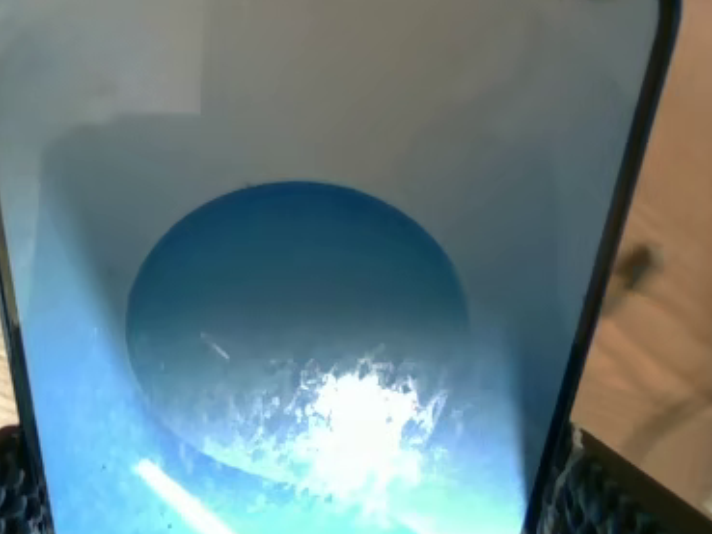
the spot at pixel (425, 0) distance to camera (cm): 6
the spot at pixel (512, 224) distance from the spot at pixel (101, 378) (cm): 5
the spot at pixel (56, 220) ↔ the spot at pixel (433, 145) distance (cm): 4
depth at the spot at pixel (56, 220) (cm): 7
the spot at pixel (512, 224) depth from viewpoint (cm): 7
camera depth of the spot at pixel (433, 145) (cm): 7
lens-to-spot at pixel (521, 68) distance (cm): 6
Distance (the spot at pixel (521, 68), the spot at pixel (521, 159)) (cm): 1
